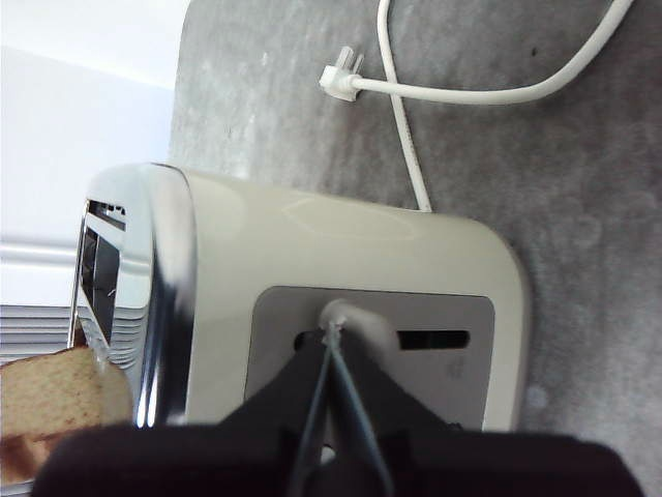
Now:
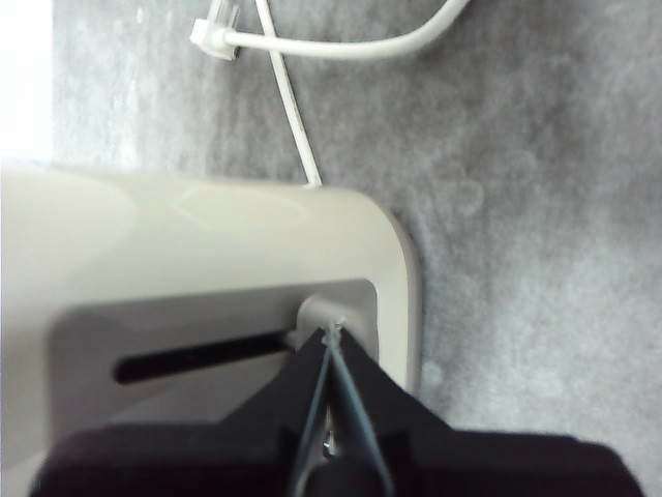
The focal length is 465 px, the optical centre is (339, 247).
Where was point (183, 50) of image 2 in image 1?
[304, 90]
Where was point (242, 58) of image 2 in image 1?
[362, 100]
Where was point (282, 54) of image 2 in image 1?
[403, 97]
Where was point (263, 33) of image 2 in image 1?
[385, 79]
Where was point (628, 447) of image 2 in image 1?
out of view
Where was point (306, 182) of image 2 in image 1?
[417, 209]
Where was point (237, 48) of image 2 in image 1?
[359, 91]
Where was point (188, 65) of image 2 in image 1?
[308, 104]
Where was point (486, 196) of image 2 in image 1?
[604, 231]
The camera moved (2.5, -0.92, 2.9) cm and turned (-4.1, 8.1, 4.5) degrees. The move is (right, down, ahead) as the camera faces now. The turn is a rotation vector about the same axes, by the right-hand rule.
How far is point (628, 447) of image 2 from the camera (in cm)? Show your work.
Same point in image 1: out of view, so can't triangulate
Estimated depth ≈ 15.8 cm
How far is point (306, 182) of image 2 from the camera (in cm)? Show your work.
Same point in image 1: (417, 209)
Lens distortion: small
With the camera's turn undone = (417, 209) rotated by (4.1, -8.1, -4.5) degrees = (346, 173)
Shift in x = 346 - 306 = 40 px
Pixels from centre = 346 - 339 = 7 px
Depth = (focal length * move right - pixels from centre * move ahead) / shift = (465 * 2.5 - 7 * 2.9) / 40 = (1162.5 - 20.3) / 40 = 1142.2 / 40 = 28.6 cm
